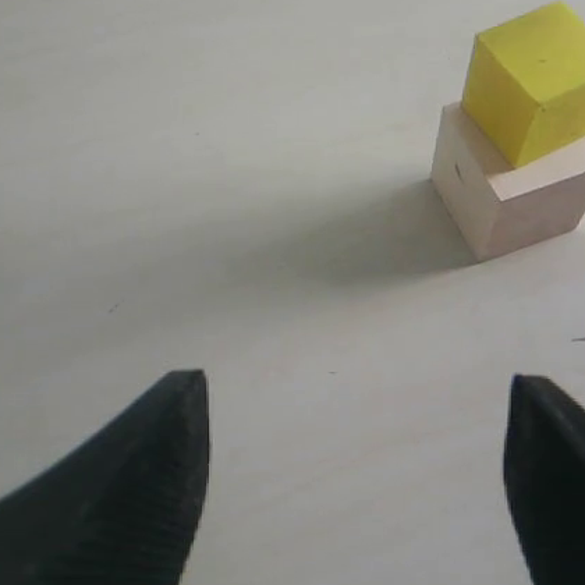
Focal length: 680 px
Input: Which has less clearance from the photo's bottom edge, the small wooden cube at <504, 209> or the yellow cube at <542, 77>?
Output: the small wooden cube
Input: Turn the image a quarter turn counterclockwise. Which of the yellow cube at <542, 77> or the small wooden cube at <504, 209> would then be further right?
Output: the small wooden cube
